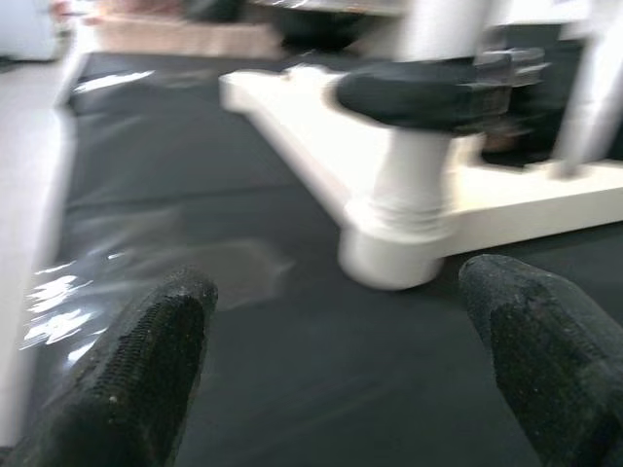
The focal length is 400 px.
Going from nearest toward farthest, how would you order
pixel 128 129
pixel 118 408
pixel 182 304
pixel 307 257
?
1. pixel 118 408
2. pixel 182 304
3. pixel 307 257
4. pixel 128 129

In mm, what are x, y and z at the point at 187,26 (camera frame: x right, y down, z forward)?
(-268, -432, 834)

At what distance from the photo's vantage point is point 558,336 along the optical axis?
6.7 centimetres

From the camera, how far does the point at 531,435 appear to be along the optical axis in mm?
73

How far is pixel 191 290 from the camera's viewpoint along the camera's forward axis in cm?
8.6

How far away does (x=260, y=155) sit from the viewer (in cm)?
38.2

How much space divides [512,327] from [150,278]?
201 millimetres

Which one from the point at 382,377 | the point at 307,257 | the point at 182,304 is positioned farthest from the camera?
the point at 307,257

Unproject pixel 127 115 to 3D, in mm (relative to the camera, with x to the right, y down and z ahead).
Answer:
(-201, -125, 425)

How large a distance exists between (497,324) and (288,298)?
0.16 metres

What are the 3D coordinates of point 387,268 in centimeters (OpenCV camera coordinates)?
(4.2, 2.1, 23.0)

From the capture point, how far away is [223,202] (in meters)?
0.31

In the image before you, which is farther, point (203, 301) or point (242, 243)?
point (242, 243)

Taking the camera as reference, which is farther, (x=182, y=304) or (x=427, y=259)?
(x=427, y=259)

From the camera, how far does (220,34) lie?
2.802ft

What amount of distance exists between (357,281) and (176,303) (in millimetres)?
179

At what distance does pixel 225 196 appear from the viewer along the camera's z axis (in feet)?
1.03

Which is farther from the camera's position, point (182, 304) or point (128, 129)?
point (128, 129)

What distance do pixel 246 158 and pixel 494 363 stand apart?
1.054ft

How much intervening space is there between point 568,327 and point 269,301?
0.18 metres

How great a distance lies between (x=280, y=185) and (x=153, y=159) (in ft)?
0.38

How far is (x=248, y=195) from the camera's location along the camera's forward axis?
319mm

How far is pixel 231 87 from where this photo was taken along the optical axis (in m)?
0.49
